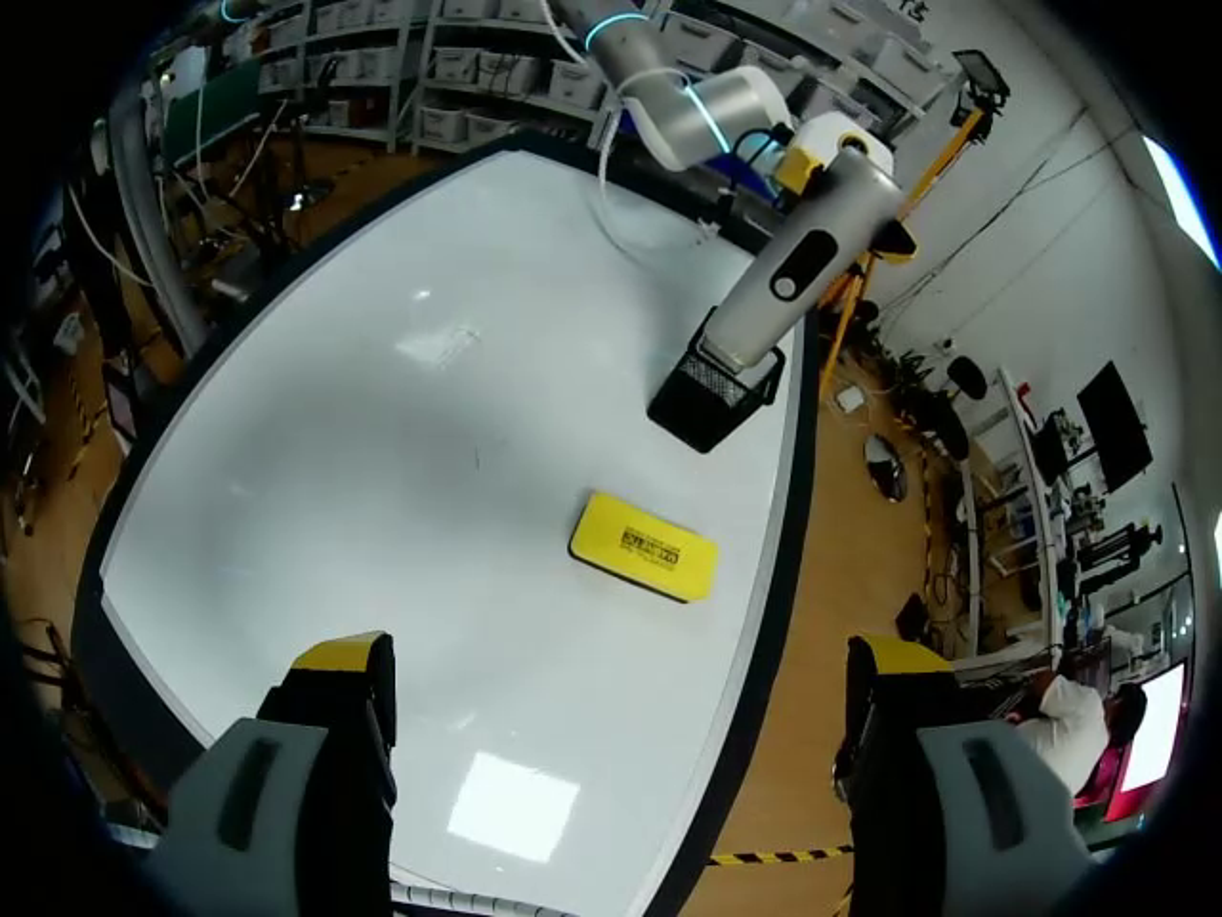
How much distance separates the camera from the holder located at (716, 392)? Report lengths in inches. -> Approx. 12.7 in.
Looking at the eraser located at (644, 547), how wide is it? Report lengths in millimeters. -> Approx. 52 mm.
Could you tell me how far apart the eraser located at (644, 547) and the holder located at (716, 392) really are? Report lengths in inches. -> Approx. 5.5 in.
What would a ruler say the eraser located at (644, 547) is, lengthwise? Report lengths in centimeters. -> Approx. 11.1 cm.
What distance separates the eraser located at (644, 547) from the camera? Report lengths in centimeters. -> Approx. 29.1 cm.
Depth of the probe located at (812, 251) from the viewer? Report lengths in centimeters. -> Approx. 19.0 cm.
